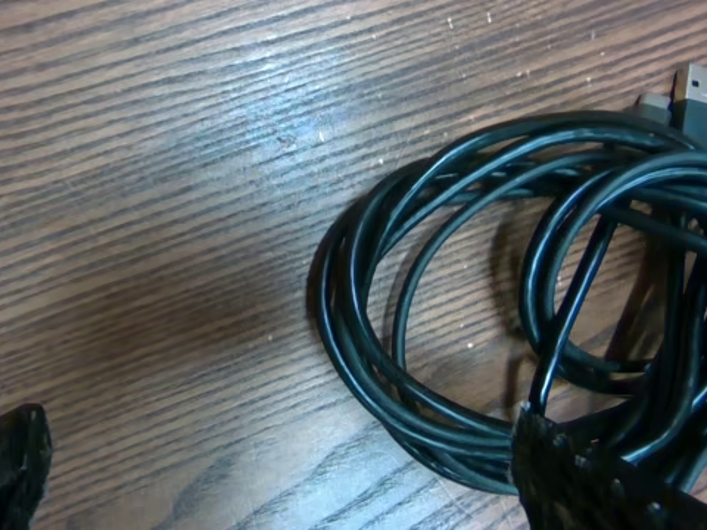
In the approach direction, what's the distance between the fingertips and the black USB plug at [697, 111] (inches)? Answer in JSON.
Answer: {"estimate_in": 3.3}
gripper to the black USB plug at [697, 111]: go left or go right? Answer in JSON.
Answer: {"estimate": "right"}
